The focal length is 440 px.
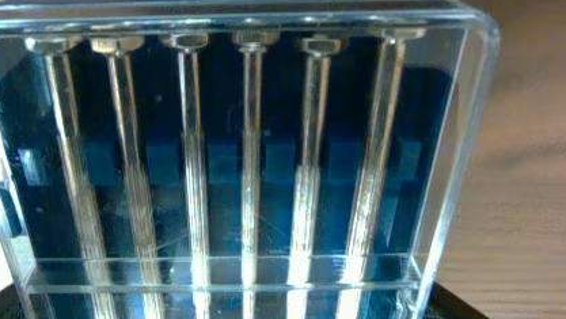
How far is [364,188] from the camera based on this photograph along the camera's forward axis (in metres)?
0.068

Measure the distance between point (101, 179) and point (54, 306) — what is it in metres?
0.026

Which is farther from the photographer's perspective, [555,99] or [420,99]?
[555,99]

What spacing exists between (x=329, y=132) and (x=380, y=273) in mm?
27

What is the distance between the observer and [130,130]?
60 millimetres

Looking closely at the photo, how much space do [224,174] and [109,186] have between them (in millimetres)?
17

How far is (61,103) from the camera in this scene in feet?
0.187

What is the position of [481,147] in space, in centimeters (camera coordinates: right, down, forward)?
(5.2, -0.3, 12.6)

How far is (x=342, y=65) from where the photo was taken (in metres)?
0.060

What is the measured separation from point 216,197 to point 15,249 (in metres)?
0.033

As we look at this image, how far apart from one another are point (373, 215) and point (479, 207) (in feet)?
0.258

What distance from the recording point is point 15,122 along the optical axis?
57 mm

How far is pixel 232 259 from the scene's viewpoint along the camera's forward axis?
0.072m

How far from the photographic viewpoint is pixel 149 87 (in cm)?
5.8

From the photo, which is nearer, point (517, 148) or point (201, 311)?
point (201, 311)

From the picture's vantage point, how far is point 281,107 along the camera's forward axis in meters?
0.061

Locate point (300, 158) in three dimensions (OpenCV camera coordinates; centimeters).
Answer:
(0.2, 0.0, 6.5)

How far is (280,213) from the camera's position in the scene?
6.9 centimetres

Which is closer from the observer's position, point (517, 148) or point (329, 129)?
point (329, 129)

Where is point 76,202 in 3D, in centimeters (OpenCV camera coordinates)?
(-3.1, 0.7, 6.4)

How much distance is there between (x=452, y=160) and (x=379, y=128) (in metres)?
0.013
